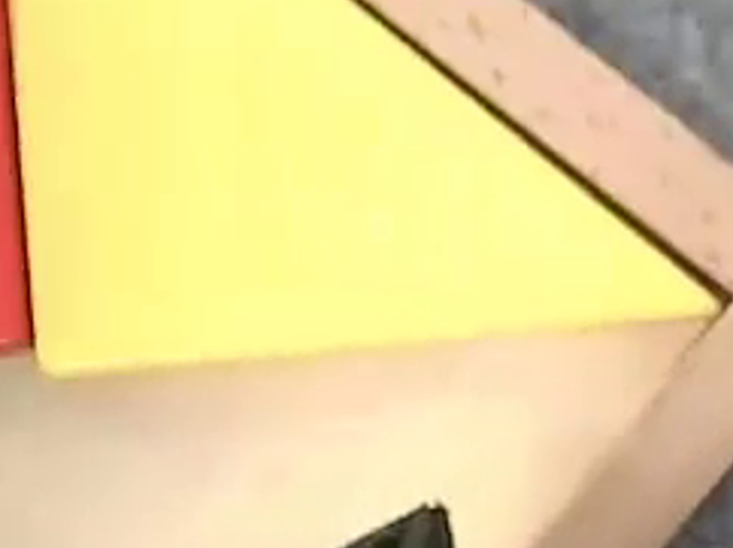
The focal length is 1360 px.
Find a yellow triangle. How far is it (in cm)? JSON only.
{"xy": [255, 174], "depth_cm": 13.7}
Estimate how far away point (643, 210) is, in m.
0.135
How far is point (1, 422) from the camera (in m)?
0.146
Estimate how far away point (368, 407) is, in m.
0.144
